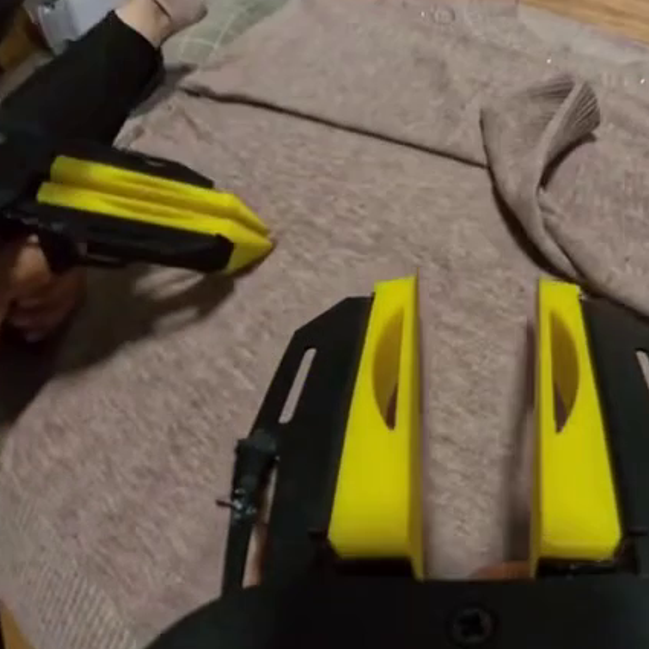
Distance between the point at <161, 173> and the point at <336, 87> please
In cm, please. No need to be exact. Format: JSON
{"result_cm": 16}

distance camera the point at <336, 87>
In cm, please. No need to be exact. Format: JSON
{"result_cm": 29}

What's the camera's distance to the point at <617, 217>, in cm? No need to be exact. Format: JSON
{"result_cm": 18}

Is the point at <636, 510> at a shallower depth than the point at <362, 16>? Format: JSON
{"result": true}

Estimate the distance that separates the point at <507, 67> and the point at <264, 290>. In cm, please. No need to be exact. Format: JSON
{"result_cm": 24}

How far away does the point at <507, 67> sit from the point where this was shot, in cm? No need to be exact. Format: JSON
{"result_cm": 26}

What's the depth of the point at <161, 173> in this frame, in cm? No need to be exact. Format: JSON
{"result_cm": 20}

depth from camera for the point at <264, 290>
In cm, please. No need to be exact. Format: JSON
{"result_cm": 22}

